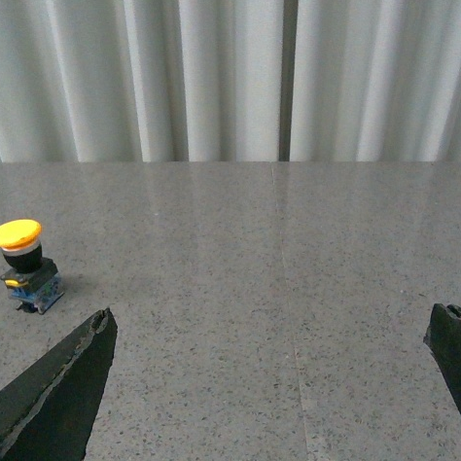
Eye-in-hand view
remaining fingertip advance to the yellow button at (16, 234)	7.6in
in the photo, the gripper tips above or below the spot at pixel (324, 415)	above
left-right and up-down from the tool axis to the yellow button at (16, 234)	left: 7.1in, then down: 3.5in
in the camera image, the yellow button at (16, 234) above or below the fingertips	above
